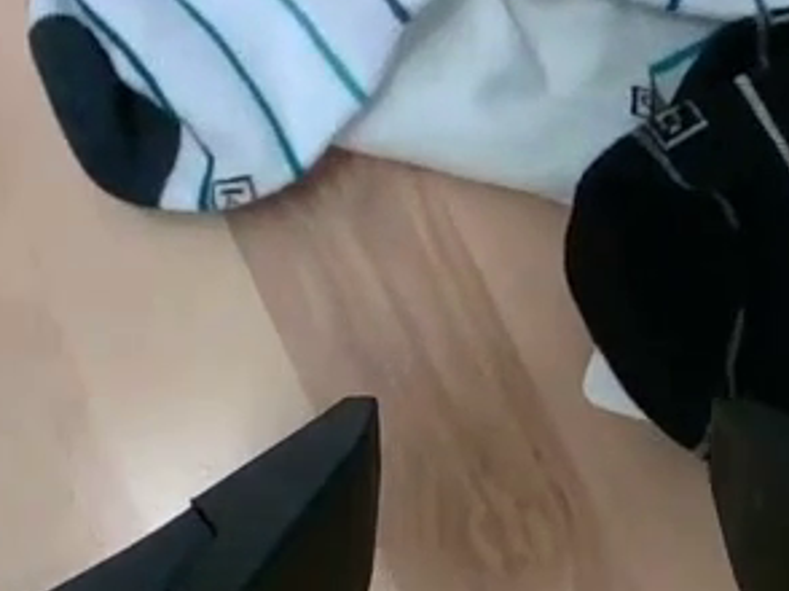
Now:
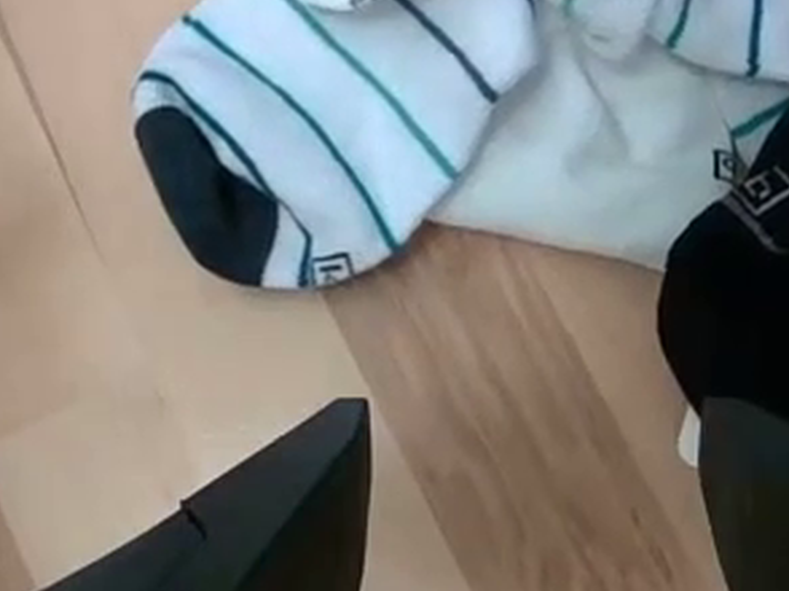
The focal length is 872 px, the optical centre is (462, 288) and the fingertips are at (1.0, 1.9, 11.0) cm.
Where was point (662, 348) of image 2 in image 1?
[570, 288]
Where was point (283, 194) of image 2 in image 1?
[184, 113]
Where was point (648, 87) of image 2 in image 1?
[567, 16]
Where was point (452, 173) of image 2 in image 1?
[361, 97]
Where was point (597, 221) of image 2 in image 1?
[508, 153]
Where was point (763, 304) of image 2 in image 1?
[670, 243]
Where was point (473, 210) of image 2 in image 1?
[383, 137]
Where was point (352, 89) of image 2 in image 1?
[261, 4]
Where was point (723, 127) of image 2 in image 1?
[643, 63]
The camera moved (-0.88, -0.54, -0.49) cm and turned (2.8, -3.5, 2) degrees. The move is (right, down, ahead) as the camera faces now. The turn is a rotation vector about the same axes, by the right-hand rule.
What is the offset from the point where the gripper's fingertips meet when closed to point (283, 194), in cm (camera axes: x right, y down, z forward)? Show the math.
Match in image 1: (184, 113)
Lens distortion: small
With the camera's turn undone = (184, 113) rotated by (-2.8, 3.5, -2) degrees = (239, 168)
Disparity in x = 239 - 283 = -44 px
Pixels from centre = 239 - 462 = -223 px
Depth = (focal length * move right - pixels from centre * move ahead) / disparity = (872 * (-0.88) - (-223) * (-0.49)) / (-44) = (-767.36 - 109.27) / (-44) = -876.63 / (-44) = 19.9 cm
Right of the camera = (x - centre x) * depth / focal length = (283 - 462) * 19.9 / 872 = -4.1 cm
Down from the camera = (y - centre y) * depth / focal length = (194 - 288) * 19.9 / 872 = -2.1 cm
From the fingertips = (right, down, depth) - fingertips = (-4.1, -2.1, 19.9) - (1.0, 1.9, 11.0) = (-5.1, -4.0, 8.9) cm
If I closed now, would that point be between the fingertips? no
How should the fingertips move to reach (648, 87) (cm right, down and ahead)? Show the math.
Match in image 1: (567, 16)
Lens distortion: small
With the camera's turn undone = (567, 16) rotated by (-2.8, 3.5, -2) degrees = (611, 56)
Disparity in x = 611 - 648 = -37 px
Pixels from centre = 611 - 462 = 149 px
Depth = (focal length * move right - pixels from centre * move ahead) / disparity = (872 * (-0.88) - 149 * (-0.49)) / (-37) = (-767.36 - (-73.01)) / (-37) = -694.35 / (-37) = 18.8 cm
Right of the camera = (x - centre x) * depth / focal length = (648 - 462) * 18.8 / 872 = 4.0 cm
Down from the camera = (y - centre y) * depth / focal length = (87 - 288) * 18.8 / 872 = -4.3 cm
From the fingertips = (right, down, depth) - fingertips = (4.0, -4.3, 18.8) - (1.0, 1.9, 11.0) = (3.0, -6.2, 7.8) cm
If I closed now, would that point be between the fingertips? no
